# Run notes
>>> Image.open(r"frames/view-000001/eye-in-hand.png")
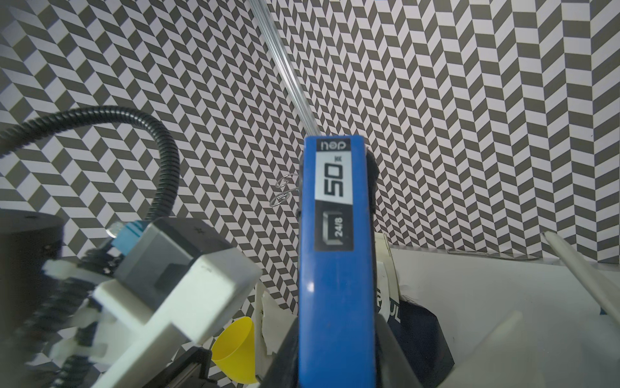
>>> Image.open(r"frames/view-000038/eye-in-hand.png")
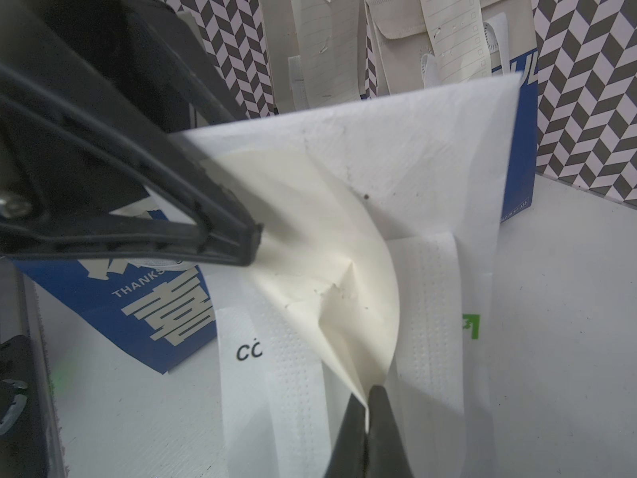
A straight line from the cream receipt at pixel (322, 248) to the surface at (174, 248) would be 4.6 centimeters long.
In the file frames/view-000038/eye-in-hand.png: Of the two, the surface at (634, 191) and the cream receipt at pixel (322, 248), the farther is the surface at (634, 191).
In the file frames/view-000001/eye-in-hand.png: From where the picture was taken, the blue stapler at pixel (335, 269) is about 6.9 centimeters away.
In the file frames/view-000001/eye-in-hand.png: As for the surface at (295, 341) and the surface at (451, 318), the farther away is the surface at (451, 318).
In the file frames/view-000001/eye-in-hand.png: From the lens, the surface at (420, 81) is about 42.7 centimeters away.
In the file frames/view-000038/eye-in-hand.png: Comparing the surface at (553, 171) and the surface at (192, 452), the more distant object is the surface at (553, 171).
